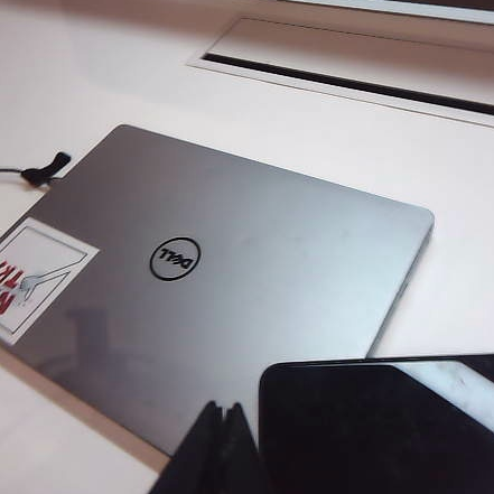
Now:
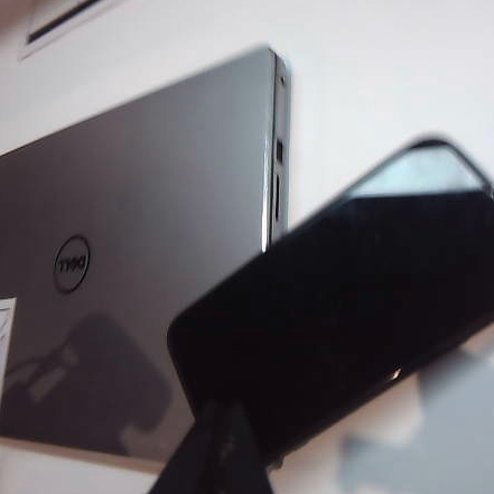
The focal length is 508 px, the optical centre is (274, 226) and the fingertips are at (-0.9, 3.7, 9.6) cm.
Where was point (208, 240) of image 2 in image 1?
[314, 323]
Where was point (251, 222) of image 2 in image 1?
[359, 333]
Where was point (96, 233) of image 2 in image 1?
[211, 250]
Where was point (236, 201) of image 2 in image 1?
[354, 308]
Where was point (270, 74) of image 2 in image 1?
[424, 233]
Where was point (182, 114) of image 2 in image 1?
[334, 212]
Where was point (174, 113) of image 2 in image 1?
[327, 207]
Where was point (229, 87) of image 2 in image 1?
[385, 220]
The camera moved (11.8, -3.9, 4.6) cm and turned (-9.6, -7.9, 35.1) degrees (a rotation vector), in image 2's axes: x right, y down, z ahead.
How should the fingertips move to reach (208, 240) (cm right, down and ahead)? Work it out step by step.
Same point in image 1: (314, 323)
Lens distortion: small
Corrected for the turn = (314, 323) rotated by (9.6, 7.9, -35.1) degrees = (405, 181)
Disparity in x = 405 - 208 = 197 px
Pixels from centre = 405 - 274 = 131 px
Depth = (focal length * move right - pixels from centre * move ahead) / disparity = (508 * 11.8 - 131 * 4.6) / 197 = (5994.4 - 602.6) / 197 = 5391.8 / 197 = 27.4 cm
Right of the camera = (x - centre x) * depth / focal length = (208 - 274) * 27.4 / 508 = -3.6 cm
Down from the camera = (y - centre y) * depth / focal length = (240 - 226) * 27.4 / 508 = 0.8 cm
Offset = (right, down, depth) - fingertips = (-3.6, 0.8, 27.4) - (-0.9, 3.7, 9.6) = (-2.7, -2.9, 17.8) cm
Would closing now pinch that exact spot? no
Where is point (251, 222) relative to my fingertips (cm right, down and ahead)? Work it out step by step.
Same point in image 1: (359, 333)
Lens distortion: small
Corrected for the turn = (359, 333) rotated by (9.6, 7.9, -35.1) degrees = (450, 163)
Disparity in x = 450 - 251 = 199 px
Pixels from centre = 450 - 274 = 176 px
Depth = (focal length * move right - pixels from centre * move ahead) / disparity = (508 * 11.8 - 176 * 4.6) / 199 = (5994.4 - 809.6) / 199 = 5184.8 / 199 = 26.1 cm
Right of the camera = (x - centre x) * depth / focal length = (251 - 274) * 26.1 / 508 = -1.2 cm
Down from the camera = (y - centre y) * depth / focal length = (222 - 226) * 26.1 / 508 = -0.2 cm
Offset = (right, down, depth) - fingertips = (-1.2, -0.2, 26.1) - (-0.9, 3.7, 9.6) = (-0.3, -3.9, 16.5) cm
Would closing now pinch that exact spot? no
